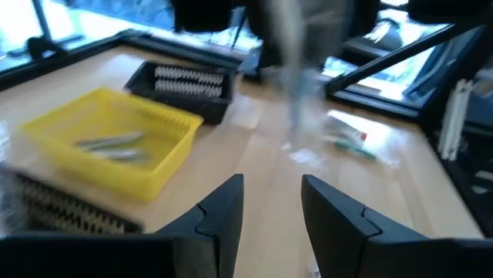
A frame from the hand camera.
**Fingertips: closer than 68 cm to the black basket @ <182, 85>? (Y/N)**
Y

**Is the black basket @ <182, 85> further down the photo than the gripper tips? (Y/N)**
N.

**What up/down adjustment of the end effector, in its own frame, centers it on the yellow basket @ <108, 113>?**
Move the gripper 0.9 in down.

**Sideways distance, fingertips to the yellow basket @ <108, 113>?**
Best guess: 7.9 in left.

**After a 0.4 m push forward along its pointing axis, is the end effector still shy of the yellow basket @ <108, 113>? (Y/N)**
N

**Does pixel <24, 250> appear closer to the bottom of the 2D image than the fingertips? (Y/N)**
Y.

